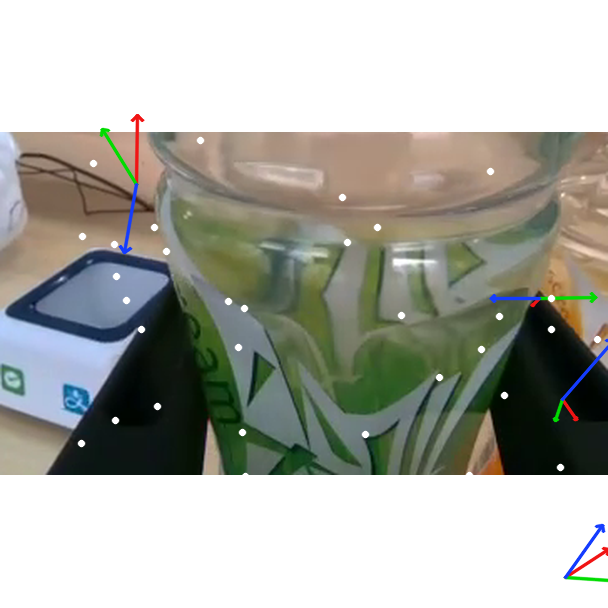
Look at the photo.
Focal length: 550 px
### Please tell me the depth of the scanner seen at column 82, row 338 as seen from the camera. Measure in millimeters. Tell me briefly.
Close to 310 millimeters.

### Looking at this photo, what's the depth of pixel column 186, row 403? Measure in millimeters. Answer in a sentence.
The camera is 87 millimeters from pixel column 186, row 403.

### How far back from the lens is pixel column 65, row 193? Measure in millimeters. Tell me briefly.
Maybe 730 millimeters.

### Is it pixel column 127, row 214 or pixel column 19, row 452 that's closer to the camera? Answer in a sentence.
I'd say pixel column 19, row 452.

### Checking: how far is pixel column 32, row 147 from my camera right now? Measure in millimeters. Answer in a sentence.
I'd estimate 769 millimeters.

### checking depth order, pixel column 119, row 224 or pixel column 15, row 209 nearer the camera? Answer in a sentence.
Pretty sure it's pixel column 15, row 209.

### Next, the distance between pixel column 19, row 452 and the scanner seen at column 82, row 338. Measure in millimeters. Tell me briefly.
Looks like 75 millimeters.

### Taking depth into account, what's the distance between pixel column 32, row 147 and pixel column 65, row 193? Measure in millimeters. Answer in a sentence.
It comes to 107 millimeters.

